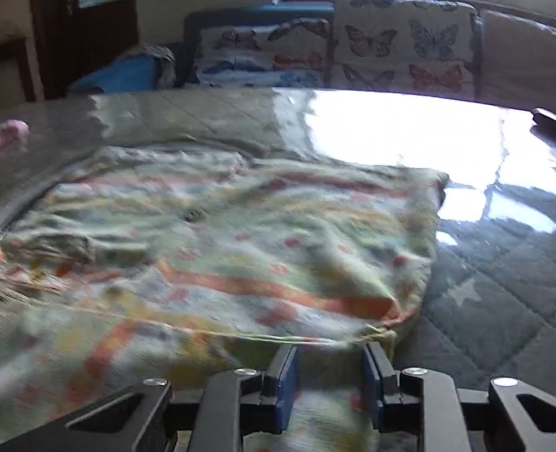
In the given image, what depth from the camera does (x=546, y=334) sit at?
0.177m

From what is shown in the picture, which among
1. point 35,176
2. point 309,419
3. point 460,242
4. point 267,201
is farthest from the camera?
point 35,176

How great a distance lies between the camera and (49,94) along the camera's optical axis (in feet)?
8.030

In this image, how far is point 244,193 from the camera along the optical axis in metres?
0.310

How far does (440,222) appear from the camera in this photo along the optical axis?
0.884 feet

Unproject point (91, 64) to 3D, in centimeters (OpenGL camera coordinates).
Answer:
(-129.4, 110.0, -246.8)

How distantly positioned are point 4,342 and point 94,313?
0.059m

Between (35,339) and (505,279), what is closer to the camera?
(35,339)

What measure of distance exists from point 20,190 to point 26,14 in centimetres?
265.0

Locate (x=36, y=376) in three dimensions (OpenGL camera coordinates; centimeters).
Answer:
(-11.0, -6.4, -15.3)

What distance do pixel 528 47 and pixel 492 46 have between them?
158mm

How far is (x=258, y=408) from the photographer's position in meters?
0.090

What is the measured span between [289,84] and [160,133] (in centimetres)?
123.9

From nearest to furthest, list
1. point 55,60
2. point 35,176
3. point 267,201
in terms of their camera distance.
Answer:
point 267,201 < point 35,176 < point 55,60

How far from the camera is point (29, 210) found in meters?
0.332

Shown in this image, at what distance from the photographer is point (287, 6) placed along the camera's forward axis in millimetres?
1753

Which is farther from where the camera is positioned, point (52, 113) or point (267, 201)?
point (52, 113)

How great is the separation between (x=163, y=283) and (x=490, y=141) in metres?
0.356

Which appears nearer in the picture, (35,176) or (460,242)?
(460,242)

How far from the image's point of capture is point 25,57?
7.424 ft

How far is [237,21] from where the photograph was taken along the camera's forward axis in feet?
5.859

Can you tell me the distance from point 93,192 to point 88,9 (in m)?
2.654

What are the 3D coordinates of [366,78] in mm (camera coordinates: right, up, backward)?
(353, 615, -1611)
